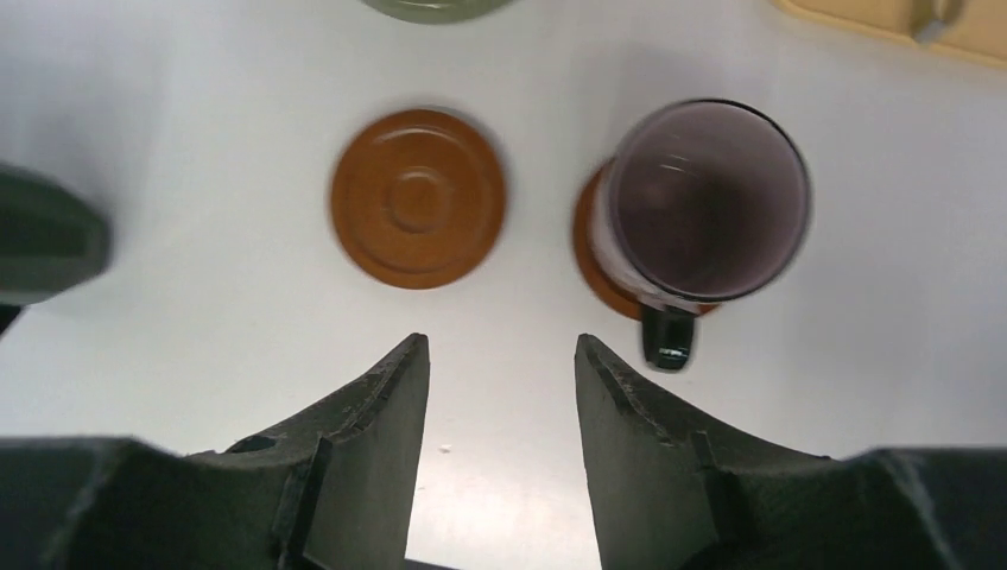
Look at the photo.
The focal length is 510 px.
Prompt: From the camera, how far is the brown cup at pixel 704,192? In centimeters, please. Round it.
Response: around 29 centimeters

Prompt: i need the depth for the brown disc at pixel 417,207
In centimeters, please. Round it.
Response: around 31 centimeters

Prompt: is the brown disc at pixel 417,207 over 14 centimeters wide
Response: no

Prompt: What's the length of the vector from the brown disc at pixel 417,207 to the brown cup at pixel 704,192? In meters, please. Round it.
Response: around 0.17 meters

